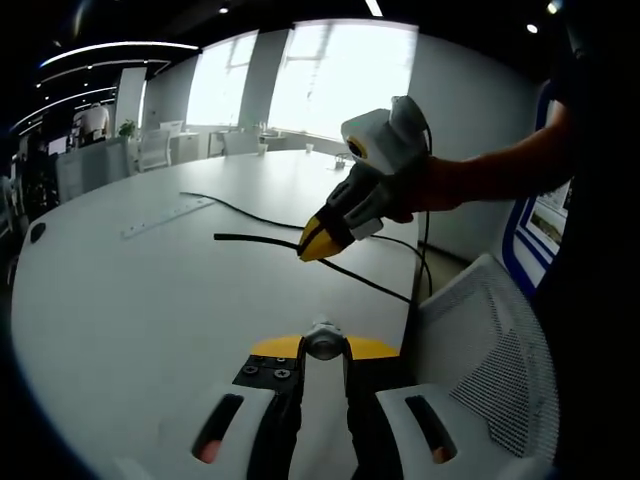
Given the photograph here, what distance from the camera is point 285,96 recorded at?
255.5cm

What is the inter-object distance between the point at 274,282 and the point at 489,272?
35.1 centimetres

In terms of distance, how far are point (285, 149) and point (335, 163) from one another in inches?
65.16

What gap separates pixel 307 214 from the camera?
618 mm

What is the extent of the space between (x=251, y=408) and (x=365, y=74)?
2.901 m

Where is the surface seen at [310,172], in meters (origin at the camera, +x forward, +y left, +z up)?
(1.147, 0.072, 0.393)

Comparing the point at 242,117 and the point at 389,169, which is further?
the point at 242,117

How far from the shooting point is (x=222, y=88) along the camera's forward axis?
9.519ft

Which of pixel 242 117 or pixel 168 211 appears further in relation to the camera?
pixel 242 117

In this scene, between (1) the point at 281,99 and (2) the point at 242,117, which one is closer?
(1) the point at 281,99

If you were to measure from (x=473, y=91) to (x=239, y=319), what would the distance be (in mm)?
2703

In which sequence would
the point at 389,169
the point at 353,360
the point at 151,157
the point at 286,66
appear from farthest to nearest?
the point at 286,66
the point at 151,157
the point at 389,169
the point at 353,360

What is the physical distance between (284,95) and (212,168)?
243.0 cm

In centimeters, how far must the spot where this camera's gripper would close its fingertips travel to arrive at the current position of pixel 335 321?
19.7

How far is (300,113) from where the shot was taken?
2.572 metres

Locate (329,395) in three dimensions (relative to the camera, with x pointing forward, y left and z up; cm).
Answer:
(19.8, -0.7, -17.7)

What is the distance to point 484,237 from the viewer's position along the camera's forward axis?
1.934m

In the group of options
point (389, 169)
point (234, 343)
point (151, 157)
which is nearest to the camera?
point (389, 169)

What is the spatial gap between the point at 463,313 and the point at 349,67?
2.912 m

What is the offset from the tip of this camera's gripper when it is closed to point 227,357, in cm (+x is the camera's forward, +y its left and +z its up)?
(9.5, 12.0, -8.2)

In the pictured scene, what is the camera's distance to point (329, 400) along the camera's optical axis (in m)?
0.192

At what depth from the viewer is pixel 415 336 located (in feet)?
1.061

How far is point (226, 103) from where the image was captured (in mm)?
2993

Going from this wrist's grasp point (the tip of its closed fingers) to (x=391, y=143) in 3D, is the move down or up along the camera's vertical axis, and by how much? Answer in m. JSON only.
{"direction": "up", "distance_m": 0.147}

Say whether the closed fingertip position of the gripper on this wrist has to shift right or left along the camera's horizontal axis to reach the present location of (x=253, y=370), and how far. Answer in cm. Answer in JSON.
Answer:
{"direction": "left", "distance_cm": 3.1}

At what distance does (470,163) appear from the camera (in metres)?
0.197

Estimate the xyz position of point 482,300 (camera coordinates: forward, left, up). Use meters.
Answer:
(0.238, -0.235, -0.086)
